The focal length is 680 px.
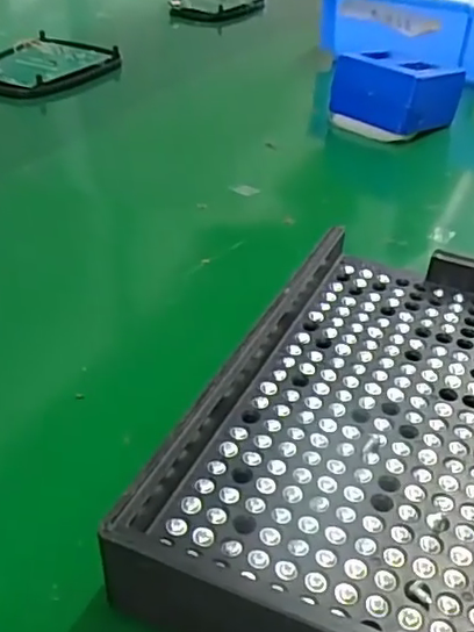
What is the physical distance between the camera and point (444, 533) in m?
0.135

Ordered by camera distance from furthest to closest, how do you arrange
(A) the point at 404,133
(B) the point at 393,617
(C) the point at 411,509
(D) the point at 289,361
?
(A) the point at 404,133, (D) the point at 289,361, (C) the point at 411,509, (B) the point at 393,617

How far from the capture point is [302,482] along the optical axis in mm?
146

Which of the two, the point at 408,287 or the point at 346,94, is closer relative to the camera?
the point at 408,287

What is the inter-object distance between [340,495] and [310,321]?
0.212 feet

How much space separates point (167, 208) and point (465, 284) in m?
0.708

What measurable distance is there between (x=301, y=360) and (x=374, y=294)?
0.041 m

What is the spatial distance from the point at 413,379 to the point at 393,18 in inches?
13.40

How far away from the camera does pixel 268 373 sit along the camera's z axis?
17.5 centimetres

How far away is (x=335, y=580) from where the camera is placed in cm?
12.6

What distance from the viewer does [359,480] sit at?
0.482 ft

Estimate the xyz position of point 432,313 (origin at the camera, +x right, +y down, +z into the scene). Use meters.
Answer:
(0.058, -0.001, 0.201)

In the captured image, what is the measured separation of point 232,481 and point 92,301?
1056mm

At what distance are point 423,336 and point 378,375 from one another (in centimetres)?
2.4

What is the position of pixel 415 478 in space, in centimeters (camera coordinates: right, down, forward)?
(4.0, 3.6, 14.8)

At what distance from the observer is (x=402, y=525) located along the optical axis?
0.136m

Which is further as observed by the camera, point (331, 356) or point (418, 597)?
point (331, 356)

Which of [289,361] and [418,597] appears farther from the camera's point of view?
[289,361]

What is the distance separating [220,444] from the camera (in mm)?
155

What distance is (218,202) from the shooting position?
81.0cm

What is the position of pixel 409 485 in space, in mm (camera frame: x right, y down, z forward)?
(38, 37, 146)

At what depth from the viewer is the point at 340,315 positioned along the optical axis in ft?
0.654

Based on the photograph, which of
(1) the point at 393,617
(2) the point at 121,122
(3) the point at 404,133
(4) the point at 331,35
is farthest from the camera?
(2) the point at 121,122
